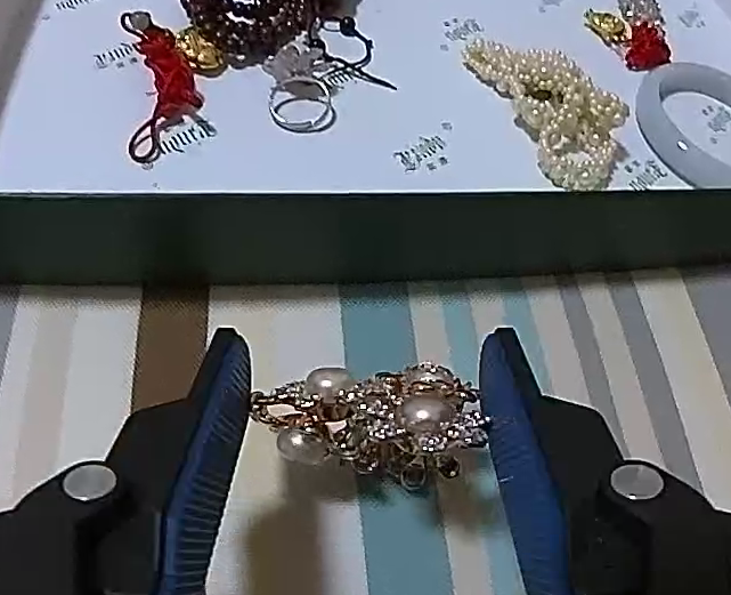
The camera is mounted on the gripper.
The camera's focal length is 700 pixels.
Of the surface at (x=19, y=449) and the surface at (x=603, y=256), is the latter farther from the camera? (yes/no) Answer: yes
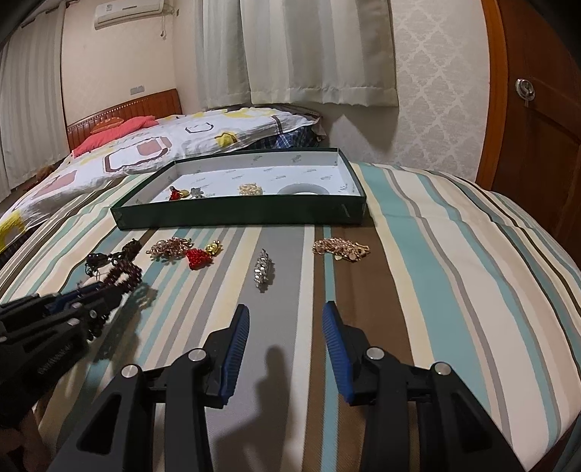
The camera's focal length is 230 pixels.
Of the surface at (x=148, y=366) and the surface at (x=350, y=100), is the latter farther from the camera? (yes/no) Answer: yes
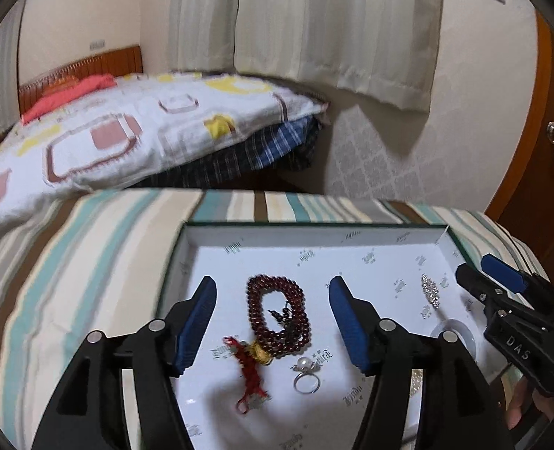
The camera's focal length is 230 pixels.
Of the surface at (x=415, y=132) and the surface at (x=282, y=334), is the latter farther from the camera? (yes/no) Answer: no
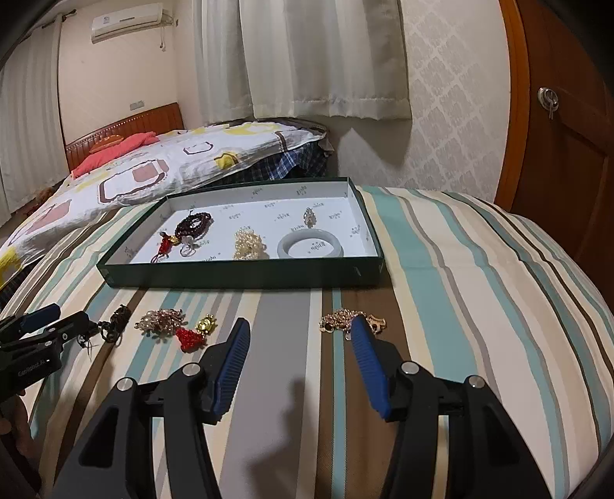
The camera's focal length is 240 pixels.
Of the surface at (x=207, y=105) and the surface at (x=140, y=176), is the latter farther from the camera? (yes/no) Answer: no
